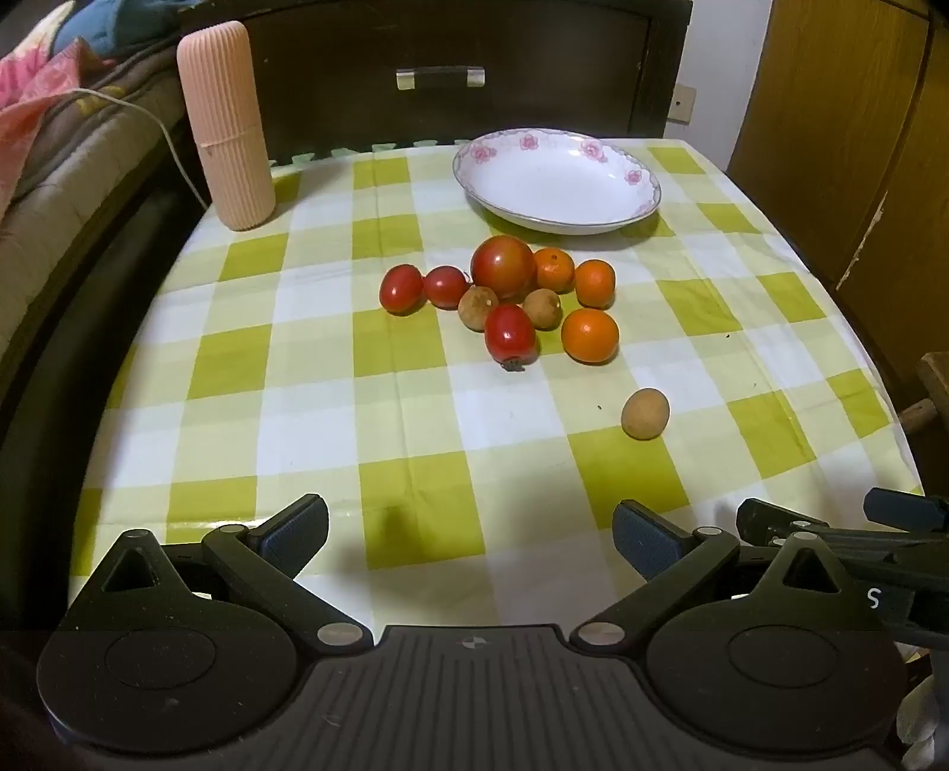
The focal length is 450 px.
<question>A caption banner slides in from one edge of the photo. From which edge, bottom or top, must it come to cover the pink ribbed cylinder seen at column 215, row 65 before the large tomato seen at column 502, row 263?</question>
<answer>Top</answer>
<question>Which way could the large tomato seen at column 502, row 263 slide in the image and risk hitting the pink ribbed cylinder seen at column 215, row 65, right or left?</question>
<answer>Left</answer>
